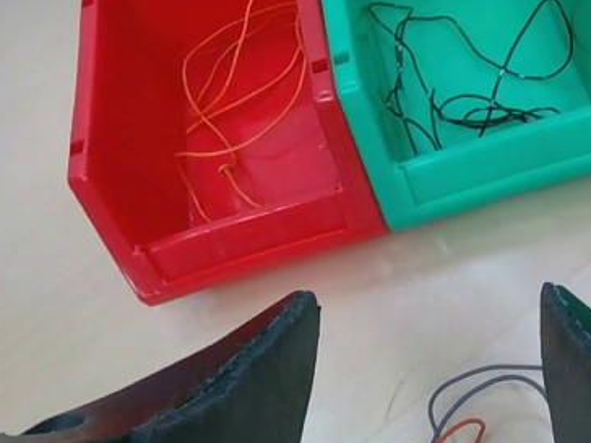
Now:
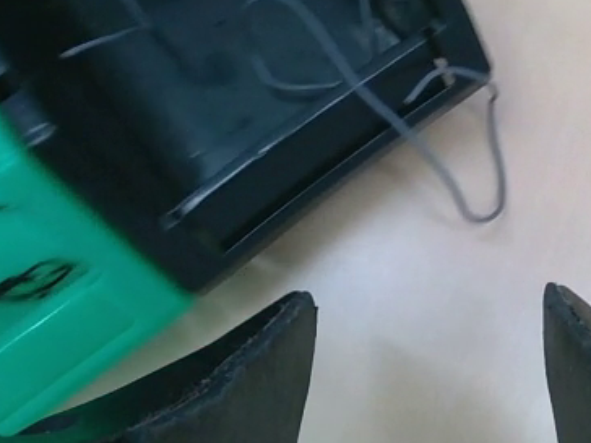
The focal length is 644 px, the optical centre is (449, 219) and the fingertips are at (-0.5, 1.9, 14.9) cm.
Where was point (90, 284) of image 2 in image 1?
out of view
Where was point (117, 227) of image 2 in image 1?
out of view
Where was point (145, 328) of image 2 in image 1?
out of view
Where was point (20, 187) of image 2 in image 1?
out of view
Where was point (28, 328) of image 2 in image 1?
[560, 119]
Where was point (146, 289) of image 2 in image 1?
out of view
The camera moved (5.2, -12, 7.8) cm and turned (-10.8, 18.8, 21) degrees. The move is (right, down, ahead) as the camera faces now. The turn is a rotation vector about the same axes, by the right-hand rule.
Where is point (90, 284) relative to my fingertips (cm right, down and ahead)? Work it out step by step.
Match in image 1: out of view, so can't triangulate
Estimated depth ~ 18.0 cm
Right of the camera ~ -10.2 cm
Down from the camera ~ 1.8 cm
Offset = (right, down, depth) - fingertips = (-10.2, 1.8, 18.0) - (-0.5, 1.9, 14.9) = (-9.7, -0.1, 3.1) cm
Would closing now pinch that exact spot? no
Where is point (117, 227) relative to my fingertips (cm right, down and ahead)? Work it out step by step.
Match in image 1: out of view, so can't triangulate
Estimated depth ~ 17.3 cm
Right of the camera = (x - centre x) * depth / focal length = (117 - 449) * 17.3 / 644 = -8.9 cm
Down from the camera = (y - centre y) * depth / focal length = (227 - 219) * 17.3 / 644 = 0.2 cm
Offset = (right, down, depth) - fingertips = (-8.9, 0.2, 17.3) - (-0.5, 1.9, 14.9) = (-8.4, -1.7, 2.4) cm
Would closing now pinch that exact spot? no
